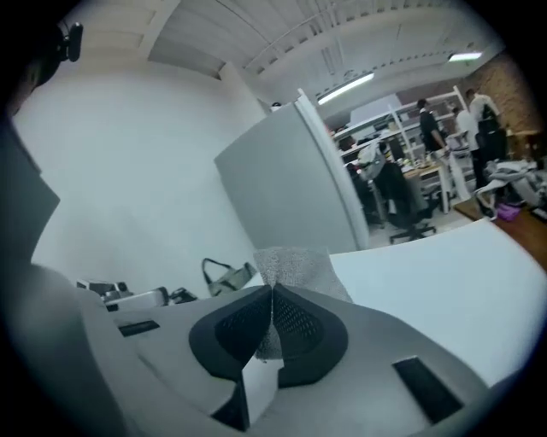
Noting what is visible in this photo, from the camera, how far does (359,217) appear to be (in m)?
0.51

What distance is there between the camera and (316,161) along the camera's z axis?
1.737ft

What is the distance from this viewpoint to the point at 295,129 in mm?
514

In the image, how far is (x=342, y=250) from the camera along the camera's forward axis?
611 millimetres

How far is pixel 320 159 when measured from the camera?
517 mm
